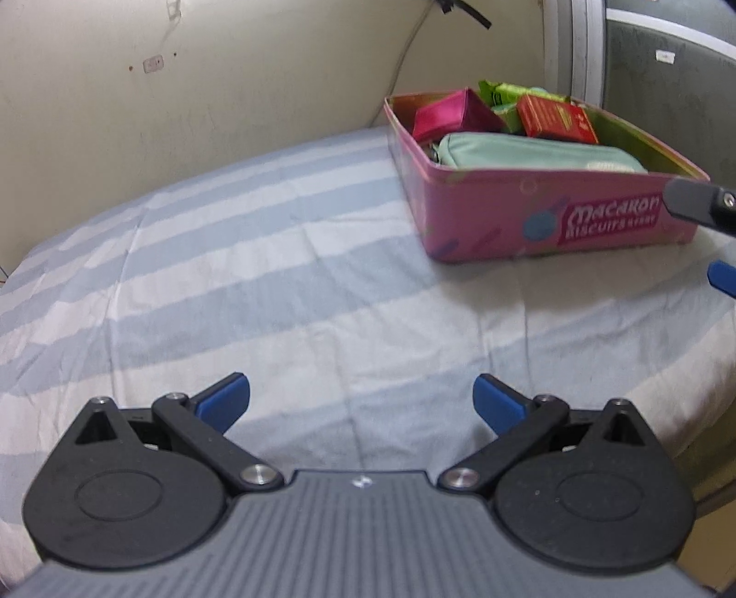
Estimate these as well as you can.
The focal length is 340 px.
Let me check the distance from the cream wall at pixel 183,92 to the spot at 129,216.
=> 215 mm
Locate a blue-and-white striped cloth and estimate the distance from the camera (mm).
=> 275,275, 255 mm
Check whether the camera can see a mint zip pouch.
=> yes
